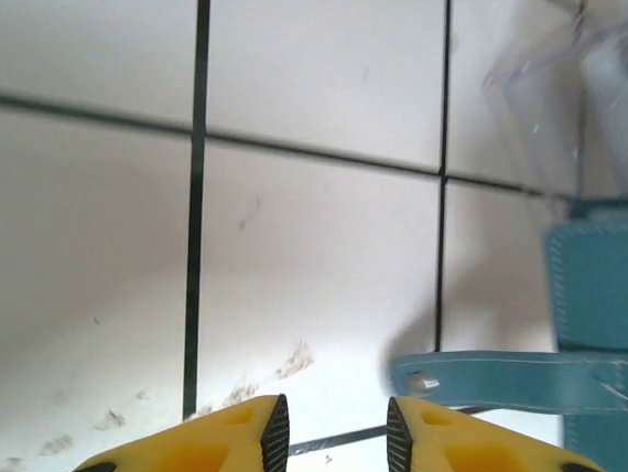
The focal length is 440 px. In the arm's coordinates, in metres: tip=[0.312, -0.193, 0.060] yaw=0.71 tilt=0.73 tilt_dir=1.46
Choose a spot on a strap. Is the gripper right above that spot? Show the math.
Strap: at (521, 382)
Spot straight below the gripper: (247, 367)
Error right in the image: about 0.086 m
Error up in the image: about -0.009 m
Image right, in the arm's axes = (cos(yaw), sin(yaw)) = (cos(0.71), sin(0.71)) = (0.758, 0.652)
Image up, in the arm's axes = (-sin(yaw), cos(yaw)) = (-0.652, 0.758)
Move = error right * image right + error up * image up = 0.086 * (0.758, 0.652) + (-0.009) * (-0.652, 0.758) = (0.071, 0.049) m
Target = tip + move = (0.312, -0.193) + (0.071, 0.049) = (0.383, -0.144) m
Distance to move = sqrt(0.071^2 + 0.049^2) = 0.086 m
Lined up (within 0.02 m)? 0.086 >= 0.02, so no
